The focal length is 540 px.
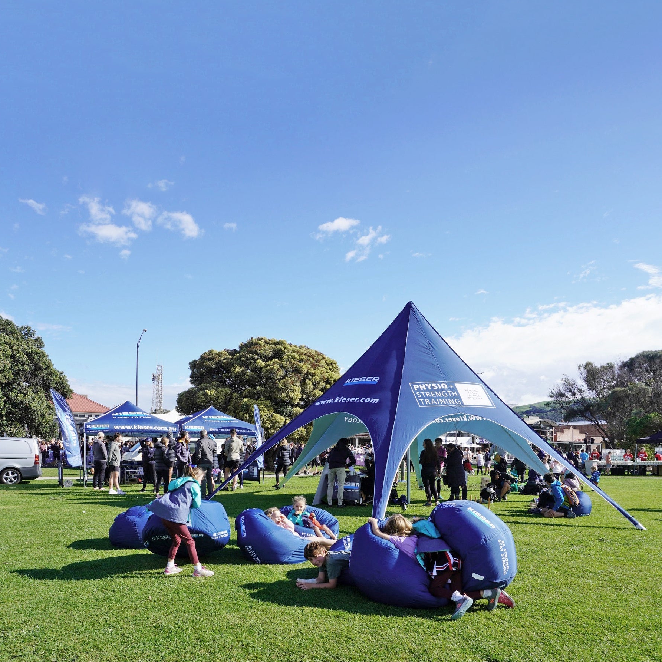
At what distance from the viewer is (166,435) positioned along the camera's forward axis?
15.3 meters

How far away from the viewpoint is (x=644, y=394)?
4721cm

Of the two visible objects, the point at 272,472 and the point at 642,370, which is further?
the point at 642,370

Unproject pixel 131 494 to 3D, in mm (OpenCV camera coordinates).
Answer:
(-5884, 4824, 15935)

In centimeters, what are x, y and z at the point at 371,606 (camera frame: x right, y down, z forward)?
(39, 268, 525)

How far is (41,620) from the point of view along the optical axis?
479 centimetres

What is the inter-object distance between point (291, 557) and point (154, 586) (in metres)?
1.83

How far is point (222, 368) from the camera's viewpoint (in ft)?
114

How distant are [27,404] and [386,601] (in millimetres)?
31618

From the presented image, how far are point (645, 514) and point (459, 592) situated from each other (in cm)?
898

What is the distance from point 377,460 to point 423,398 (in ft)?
5.43

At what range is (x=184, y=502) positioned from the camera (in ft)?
21.3

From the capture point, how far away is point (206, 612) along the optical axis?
5046 mm

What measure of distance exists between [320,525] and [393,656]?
413 cm

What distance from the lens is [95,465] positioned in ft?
55.5

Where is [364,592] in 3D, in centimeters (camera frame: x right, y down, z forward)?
(34, 265, 548)

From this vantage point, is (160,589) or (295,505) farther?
(295,505)

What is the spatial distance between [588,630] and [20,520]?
10124 mm

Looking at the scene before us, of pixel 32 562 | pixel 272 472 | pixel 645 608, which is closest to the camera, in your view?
pixel 645 608

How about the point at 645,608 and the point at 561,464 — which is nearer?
the point at 645,608

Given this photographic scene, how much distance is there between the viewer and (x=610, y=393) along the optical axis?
162ft

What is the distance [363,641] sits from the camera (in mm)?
4379

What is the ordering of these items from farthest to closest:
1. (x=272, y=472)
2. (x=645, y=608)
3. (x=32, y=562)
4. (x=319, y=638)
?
1. (x=272, y=472)
2. (x=32, y=562)
3. (x=645, y=608)
4. (x=319, y=638)
